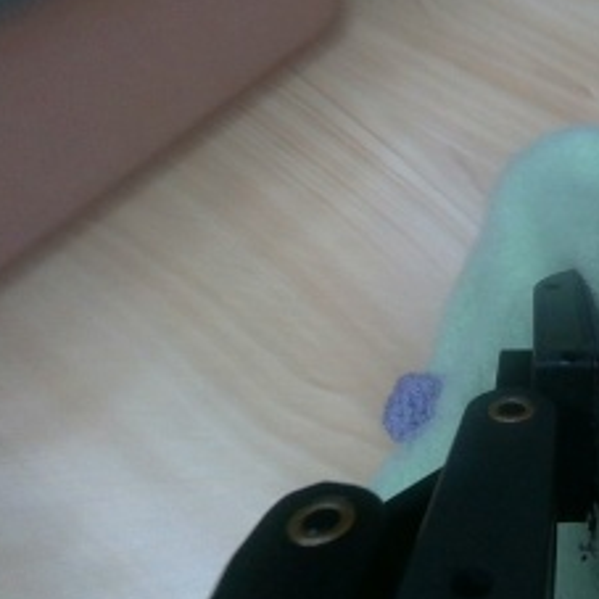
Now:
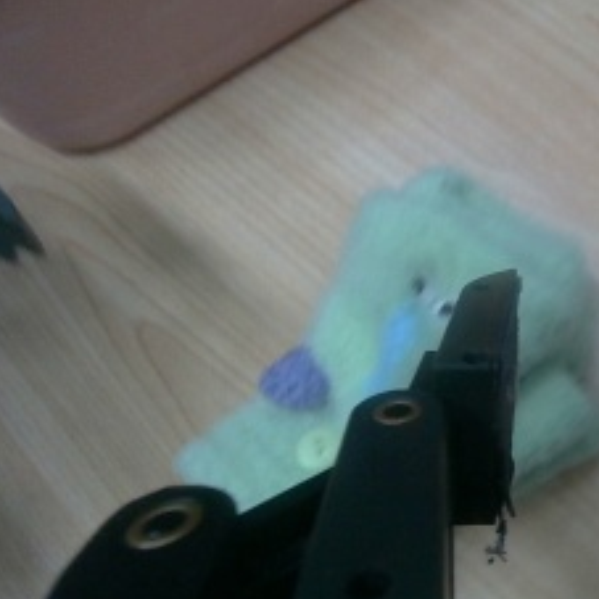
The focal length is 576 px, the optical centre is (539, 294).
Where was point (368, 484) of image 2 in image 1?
on the gripper
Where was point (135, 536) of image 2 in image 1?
on the gripper
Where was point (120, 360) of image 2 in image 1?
out of view
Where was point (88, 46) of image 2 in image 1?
out of view
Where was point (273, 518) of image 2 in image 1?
on the gripper
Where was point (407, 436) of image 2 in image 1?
on the gripper
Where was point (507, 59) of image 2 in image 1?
[352, 225]
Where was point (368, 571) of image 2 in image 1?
on the gripper
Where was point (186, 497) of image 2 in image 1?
on the gripper
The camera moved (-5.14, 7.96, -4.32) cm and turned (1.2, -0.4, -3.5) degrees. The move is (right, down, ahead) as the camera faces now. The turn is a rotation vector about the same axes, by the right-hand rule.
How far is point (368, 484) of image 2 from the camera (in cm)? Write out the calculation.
Match in image 1: it moves with the camera, so can't triangulate
Depth ~ 5.8 cm
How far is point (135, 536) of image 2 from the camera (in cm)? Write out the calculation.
Match in image 1: it moves with the camera, so can't triangulate
Depth ~ 5.3 cm
